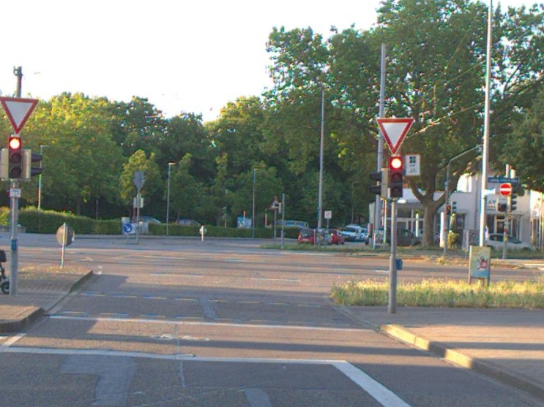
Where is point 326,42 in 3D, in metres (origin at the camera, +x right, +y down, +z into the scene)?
(3.55, -10.07, 78.32)

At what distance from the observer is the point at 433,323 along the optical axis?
68.9ft

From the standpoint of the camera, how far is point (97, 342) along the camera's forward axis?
1622cm

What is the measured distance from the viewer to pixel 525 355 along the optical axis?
49.7 feet

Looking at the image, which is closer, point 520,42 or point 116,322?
point 116,322

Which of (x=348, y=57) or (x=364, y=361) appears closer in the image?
(x=364, y=361)

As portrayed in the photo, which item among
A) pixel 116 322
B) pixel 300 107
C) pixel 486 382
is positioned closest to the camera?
pixel 486 382

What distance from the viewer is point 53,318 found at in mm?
19871

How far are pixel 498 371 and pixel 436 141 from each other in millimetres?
61695

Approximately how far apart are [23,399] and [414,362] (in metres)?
6.10

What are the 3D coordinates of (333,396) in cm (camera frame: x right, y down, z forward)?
(60, 181, 1159)

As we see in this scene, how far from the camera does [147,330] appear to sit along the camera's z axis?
60.6 feet

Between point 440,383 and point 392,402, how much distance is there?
1912 millimetres

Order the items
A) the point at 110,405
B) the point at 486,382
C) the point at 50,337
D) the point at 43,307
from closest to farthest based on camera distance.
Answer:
the point at 110,405, the point at 486,382, the point at 50,337, the point at 43,307

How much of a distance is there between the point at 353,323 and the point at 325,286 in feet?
38.0

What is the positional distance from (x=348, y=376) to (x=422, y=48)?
227 ft

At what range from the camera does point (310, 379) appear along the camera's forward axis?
42.1 feet

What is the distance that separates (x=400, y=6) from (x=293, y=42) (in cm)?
734

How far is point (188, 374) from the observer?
13045mm

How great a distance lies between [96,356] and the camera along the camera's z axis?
14159 millimetres

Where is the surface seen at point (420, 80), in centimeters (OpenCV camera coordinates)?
(977, -775, 7868)

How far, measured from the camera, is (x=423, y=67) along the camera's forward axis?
74.5 metres

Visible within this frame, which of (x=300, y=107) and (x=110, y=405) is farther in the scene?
(x=300, y=107)
